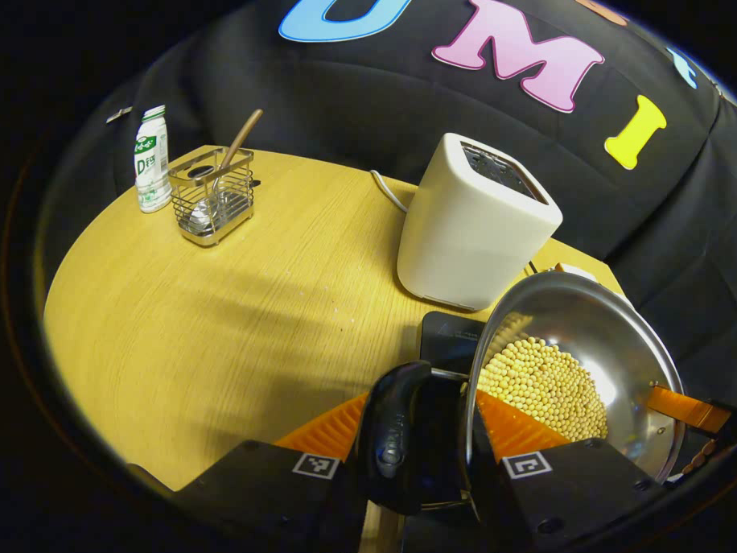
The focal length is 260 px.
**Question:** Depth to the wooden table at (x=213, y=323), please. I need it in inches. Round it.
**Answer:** About 8 in from the camera.

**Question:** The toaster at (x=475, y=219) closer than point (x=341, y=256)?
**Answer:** yes

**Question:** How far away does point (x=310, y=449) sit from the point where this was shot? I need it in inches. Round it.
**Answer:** It's 3 in away.

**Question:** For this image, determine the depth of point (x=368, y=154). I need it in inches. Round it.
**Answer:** The camera is 22 in from point (x=368, y=154).

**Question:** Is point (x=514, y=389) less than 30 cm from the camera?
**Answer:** yes

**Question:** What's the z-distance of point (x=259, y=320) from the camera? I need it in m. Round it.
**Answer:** About 0.23 m from the camera.

